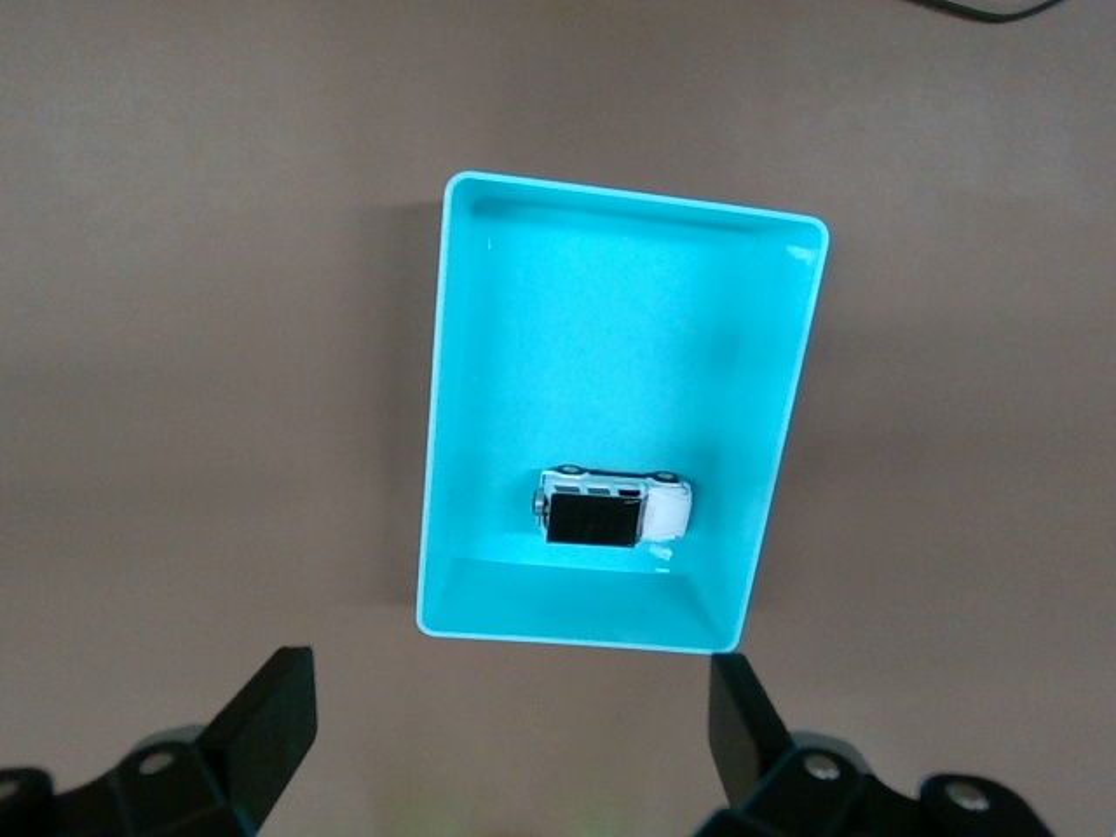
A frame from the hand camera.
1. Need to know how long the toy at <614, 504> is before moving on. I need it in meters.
0.118 m.
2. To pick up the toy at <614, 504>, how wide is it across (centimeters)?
5.5 cm.
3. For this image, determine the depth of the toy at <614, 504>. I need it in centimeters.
50.0 cm.
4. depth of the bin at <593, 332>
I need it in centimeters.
49.1 cm.
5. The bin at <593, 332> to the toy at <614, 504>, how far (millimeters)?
128 mm.
